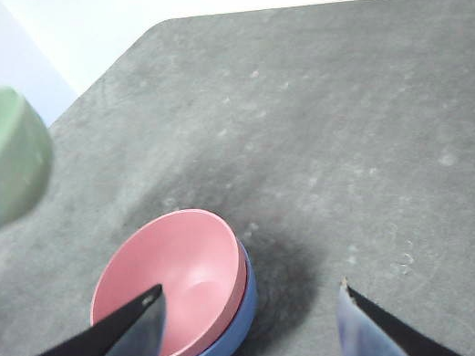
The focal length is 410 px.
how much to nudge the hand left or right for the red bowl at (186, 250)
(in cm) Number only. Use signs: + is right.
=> -6.7
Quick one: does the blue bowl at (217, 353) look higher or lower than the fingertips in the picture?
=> lower
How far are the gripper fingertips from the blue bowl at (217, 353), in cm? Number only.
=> 21.9
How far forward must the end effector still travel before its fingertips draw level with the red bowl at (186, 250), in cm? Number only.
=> 26.8
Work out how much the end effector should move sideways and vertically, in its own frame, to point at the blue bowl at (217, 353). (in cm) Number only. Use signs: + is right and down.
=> (-2.7, 15.3)
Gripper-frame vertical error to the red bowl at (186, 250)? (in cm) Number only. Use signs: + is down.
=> 11.6
